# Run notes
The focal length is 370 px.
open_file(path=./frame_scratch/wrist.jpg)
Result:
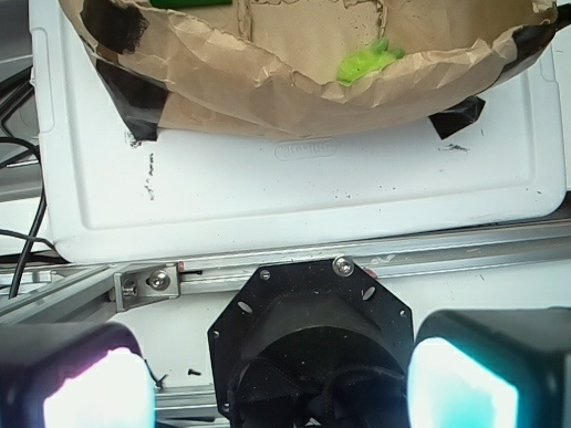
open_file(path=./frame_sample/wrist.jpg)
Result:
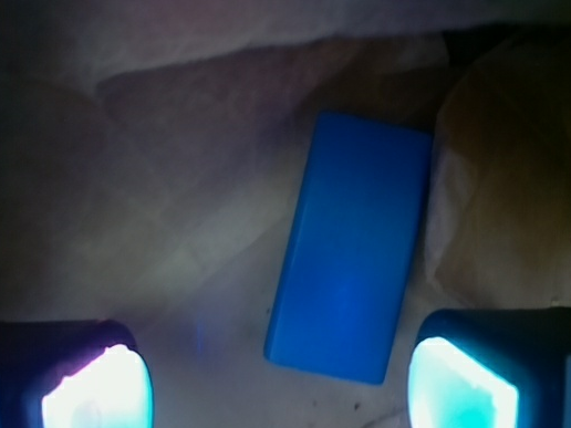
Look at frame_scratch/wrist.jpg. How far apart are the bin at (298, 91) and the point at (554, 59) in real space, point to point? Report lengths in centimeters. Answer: roughly 25.6 centimetres
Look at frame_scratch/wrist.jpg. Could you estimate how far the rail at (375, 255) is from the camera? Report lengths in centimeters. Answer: 28.0 centimetres or so.
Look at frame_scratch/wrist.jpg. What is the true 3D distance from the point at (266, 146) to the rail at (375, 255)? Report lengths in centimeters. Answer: I'd say 11.7 centimetres.
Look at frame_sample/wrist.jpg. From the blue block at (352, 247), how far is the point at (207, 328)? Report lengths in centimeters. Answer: It's about 4.6 centimetres.
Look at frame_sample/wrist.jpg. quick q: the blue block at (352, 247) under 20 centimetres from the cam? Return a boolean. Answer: true
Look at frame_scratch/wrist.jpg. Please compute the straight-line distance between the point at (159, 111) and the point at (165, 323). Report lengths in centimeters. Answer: Estimated: 16.9 centimetres.
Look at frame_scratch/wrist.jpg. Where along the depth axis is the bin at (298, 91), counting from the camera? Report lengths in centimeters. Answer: Around 14.7 centimetres.
